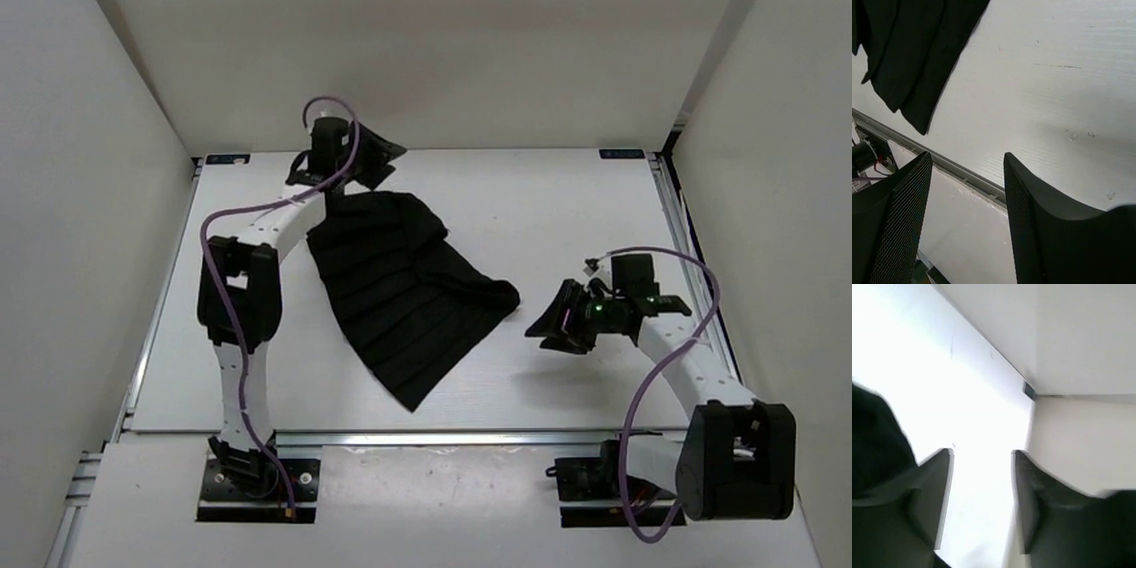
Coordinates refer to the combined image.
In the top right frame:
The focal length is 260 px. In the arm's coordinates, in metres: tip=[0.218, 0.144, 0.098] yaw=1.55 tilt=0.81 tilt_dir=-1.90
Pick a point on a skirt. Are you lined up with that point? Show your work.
Skirt: pixel (905, 23)
Going straight down, the gripper lands at: (1052, 99)
Error right in the image ≈ -0.177 m
Error up in the image ≈ 0.020 m
Image right, in the arm's axes = (cos(yaw), sin(yaw)) = (cos(1.55), sin(1.55)) = (0.021, 1.000)
Image up, in the arm's axes = (-sin(yaw), cos(yaw)) = (-1.000, 0.021)
Move = error right * image right + error up * image up = -0.177 * (0.021, 1.000) + 0.020 * (-1.000, 0.021) = (-0.024, -0.177) m
New position = tip + move = (0.218, 0.144) + (-0.024, -0.177) = (0.194, -0.033) m
Length of the move = sqrt((-0.024)^2 + (-0.177)^2) = 0.179 m
Lined up (within 0.02 m)? 0.179 >= 0.02, so no
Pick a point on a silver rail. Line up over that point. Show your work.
Silver rail: pixel (898, 138)
Going straight down, the gripper lands at: (1052, 99)
Error right in the image ≈ -0.294 m
Error up in the image ≈ -0.221 m
Image right, in the arm's axes = (cos(yaw), sin(yaw)) = (cos(1.55), sin(1.55)) = (0.021, 1.000)
Image up, in the arm's axes = (-sin(yaw), cos(yaw)) = (-1.000, 0.021)
Move = error right * image right + error up * image up = -0.294 * (0.021, 1.000) + (-0.221) * (-1.000, 0.021) = (0.215, -0.299) m
New position = tip + move = (0.218, 0.144) + (0.215, -0.299) = (0.433, -0.155) m
Length of the move = sqrt(0.215^2 + (-0.299)^2) = 0.368 m
Lined up before the move (within 0.02 m)? 0.368 >= 0.02, so no
